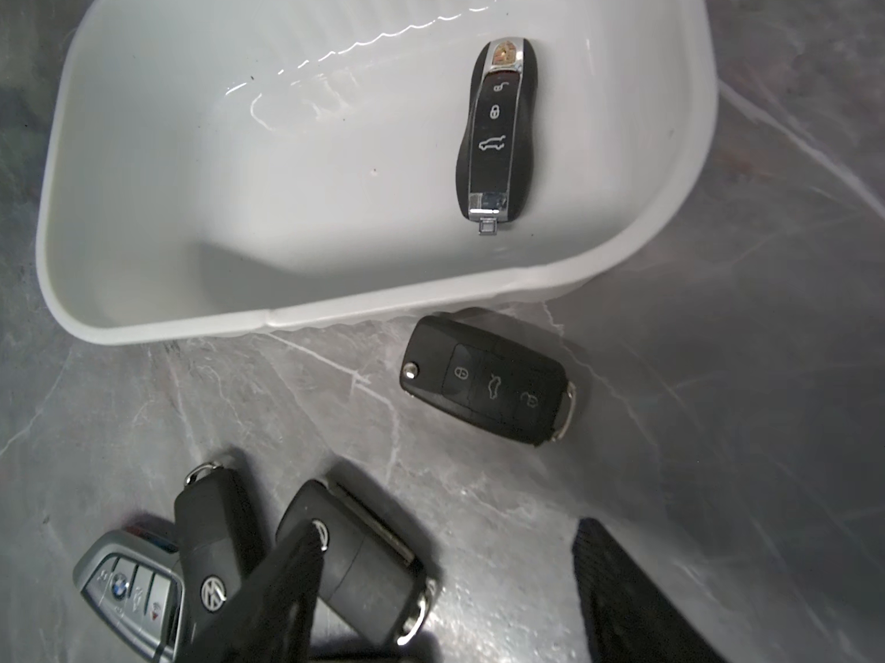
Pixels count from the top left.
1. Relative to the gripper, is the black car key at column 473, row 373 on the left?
No.
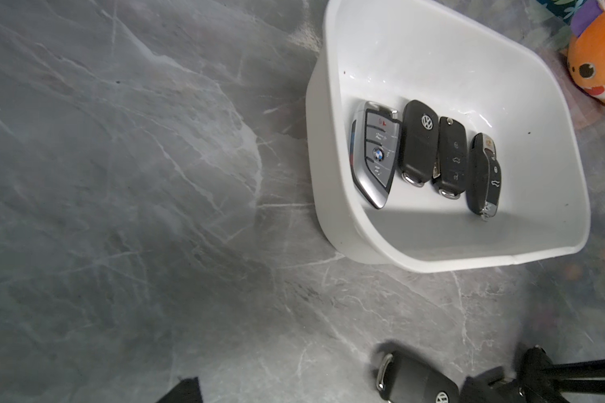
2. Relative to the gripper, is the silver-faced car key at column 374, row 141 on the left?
No.
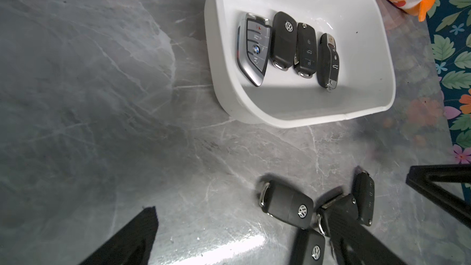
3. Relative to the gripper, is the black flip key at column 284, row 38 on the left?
No.
